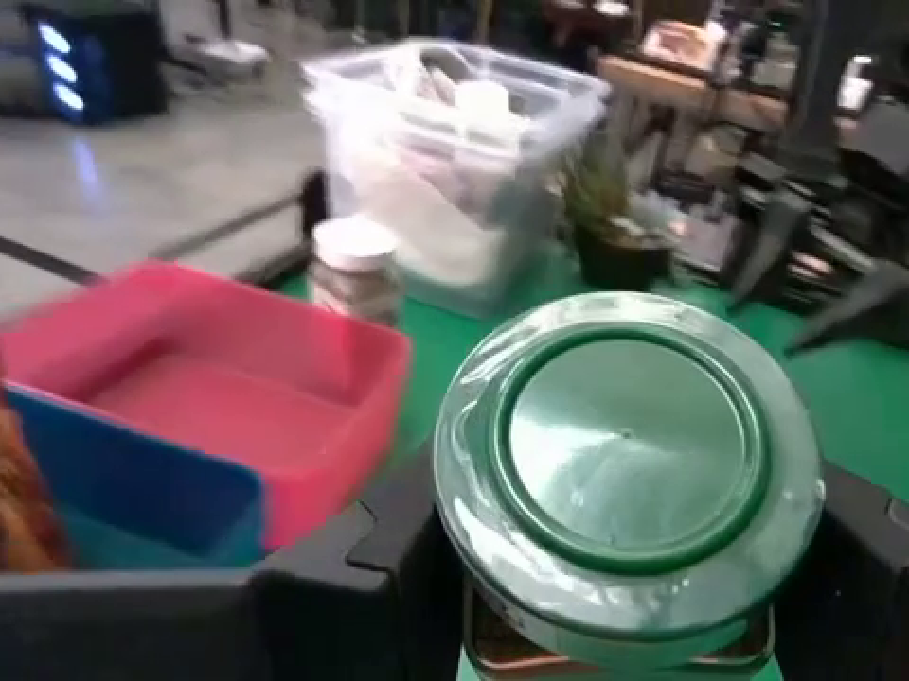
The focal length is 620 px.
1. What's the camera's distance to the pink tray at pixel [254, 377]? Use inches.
15.8 in.
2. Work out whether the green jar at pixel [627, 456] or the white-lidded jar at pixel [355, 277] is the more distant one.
The white-lidded jar.
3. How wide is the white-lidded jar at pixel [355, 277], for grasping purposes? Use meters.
0.049 m.
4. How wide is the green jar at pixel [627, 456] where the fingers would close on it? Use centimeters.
4.4 cm.
